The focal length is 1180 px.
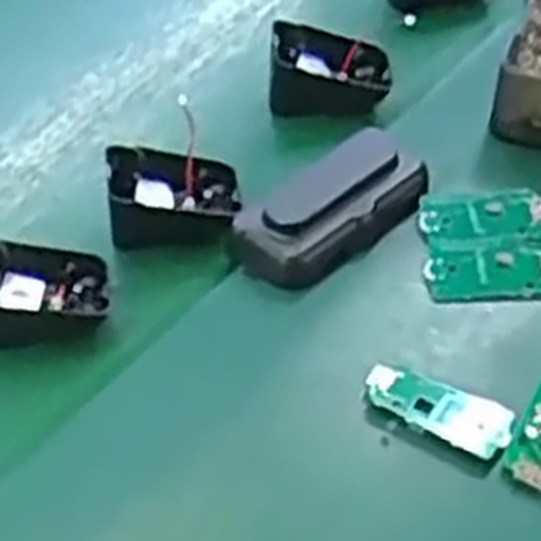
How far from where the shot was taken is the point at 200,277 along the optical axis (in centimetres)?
59.6

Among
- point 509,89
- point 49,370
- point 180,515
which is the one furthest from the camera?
point 509,89

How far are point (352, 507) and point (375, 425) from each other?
4.1 cm

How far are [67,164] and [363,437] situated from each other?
10.08 inches

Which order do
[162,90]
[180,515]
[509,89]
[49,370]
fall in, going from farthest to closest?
1. [162,90]
2. [509,89]
3. [49,370]
4. [180,515]

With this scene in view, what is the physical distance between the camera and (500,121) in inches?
25.48

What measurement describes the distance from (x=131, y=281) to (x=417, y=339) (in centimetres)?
14.4

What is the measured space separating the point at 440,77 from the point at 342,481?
0.967 feet

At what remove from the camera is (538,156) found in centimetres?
65.5

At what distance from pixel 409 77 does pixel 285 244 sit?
0.586 ft

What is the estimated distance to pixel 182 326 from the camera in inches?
22.79

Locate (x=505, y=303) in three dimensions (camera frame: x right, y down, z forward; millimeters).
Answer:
(112, 16, 574)

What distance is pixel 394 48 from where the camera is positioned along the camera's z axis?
69.3cm

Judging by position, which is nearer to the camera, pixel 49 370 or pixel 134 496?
pixel 134 496

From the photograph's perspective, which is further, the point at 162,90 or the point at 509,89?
the point at 162,90

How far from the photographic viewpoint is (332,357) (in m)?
0.554

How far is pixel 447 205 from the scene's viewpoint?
1.996 ft

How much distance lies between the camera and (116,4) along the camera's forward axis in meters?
0.809

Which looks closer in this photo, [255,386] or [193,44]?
[255,386]

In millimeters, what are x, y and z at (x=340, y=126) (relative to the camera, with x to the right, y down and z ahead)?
(39, -80, 678)

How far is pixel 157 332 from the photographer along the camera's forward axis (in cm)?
57.7

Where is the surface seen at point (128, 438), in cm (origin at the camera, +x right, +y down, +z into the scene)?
(-6.3, 7.5, 52.1)

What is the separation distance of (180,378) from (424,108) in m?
0.252
